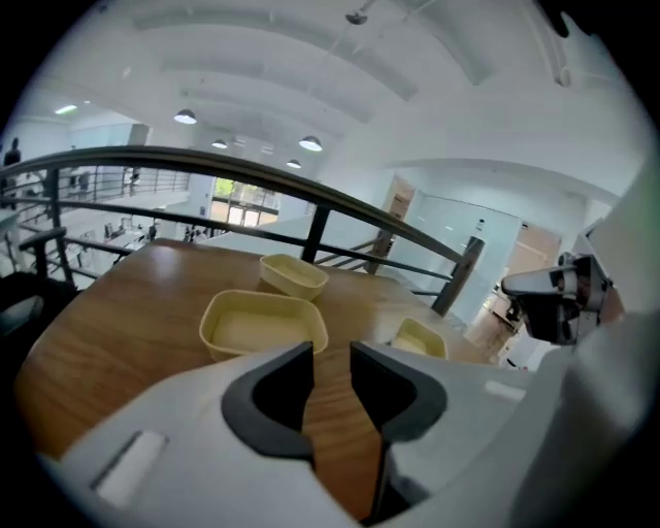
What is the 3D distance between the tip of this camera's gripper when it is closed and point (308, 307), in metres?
0.160

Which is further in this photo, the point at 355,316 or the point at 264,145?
the point at 264,145

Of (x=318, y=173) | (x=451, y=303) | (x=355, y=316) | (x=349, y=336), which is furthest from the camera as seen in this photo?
(x=318, y=173)

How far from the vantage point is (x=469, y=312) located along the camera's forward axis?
2.360 meters

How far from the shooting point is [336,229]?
2.230 m

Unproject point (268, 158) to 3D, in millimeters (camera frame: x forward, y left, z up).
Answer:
(4304, 2099, 3579)

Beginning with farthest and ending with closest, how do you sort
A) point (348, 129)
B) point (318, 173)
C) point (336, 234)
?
point (318, 173), point (348, 129), point (336, 234)

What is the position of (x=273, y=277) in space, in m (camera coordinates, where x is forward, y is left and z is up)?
(0.335, 0.131, -0.024)

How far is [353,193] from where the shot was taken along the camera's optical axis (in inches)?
139.72

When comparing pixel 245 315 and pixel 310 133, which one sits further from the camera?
pixel 310 133

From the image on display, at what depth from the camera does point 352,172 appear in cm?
361.8

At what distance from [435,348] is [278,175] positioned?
25.46 inches

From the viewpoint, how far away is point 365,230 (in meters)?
2.435

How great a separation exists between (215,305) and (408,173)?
3.899 metres

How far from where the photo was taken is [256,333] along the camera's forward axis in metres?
0.217

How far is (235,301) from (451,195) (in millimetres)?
3895

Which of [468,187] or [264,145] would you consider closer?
[468,187]

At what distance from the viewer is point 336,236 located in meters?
2.259

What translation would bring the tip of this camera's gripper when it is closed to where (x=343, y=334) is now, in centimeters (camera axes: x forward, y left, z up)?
(17.5, -1.4, -7.7)

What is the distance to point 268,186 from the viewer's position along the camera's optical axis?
456mm

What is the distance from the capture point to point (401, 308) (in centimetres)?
47.3

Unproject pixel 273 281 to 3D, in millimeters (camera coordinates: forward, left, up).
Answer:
(337, 132, -31)

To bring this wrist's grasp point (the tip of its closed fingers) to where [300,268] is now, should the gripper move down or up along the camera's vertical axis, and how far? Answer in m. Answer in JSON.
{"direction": "up", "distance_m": 0.049}

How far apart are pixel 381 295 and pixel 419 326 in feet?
0.653

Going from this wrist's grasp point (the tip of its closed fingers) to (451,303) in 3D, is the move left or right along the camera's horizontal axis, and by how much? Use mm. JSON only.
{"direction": "right", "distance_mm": 1264}

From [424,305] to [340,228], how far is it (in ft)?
6.074

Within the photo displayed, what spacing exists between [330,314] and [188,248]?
1.450 feet
